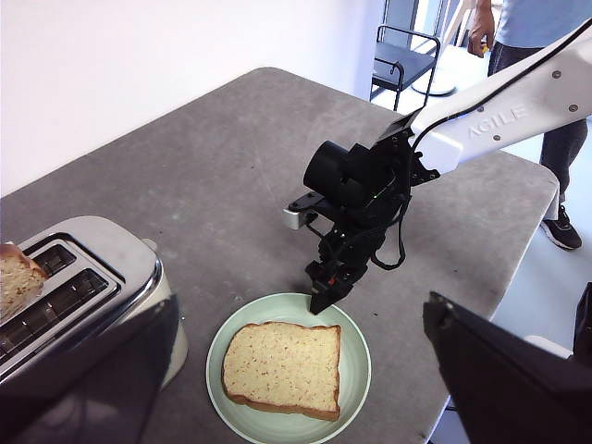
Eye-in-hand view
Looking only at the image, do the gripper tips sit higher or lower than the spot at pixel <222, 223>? Lower
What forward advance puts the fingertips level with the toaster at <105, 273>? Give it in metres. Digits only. 0.257
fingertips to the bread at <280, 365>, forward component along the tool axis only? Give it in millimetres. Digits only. 309
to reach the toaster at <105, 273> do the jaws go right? Nope
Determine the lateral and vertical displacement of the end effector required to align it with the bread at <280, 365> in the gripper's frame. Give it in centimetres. left 2.7, then down 27.5
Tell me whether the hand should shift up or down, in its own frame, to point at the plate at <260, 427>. down
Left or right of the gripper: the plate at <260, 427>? left
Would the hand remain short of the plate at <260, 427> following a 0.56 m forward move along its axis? Nope
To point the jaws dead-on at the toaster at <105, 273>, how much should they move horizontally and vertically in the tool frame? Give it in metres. left 0.194, then down 0.121
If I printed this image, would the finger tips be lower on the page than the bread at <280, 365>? Nope
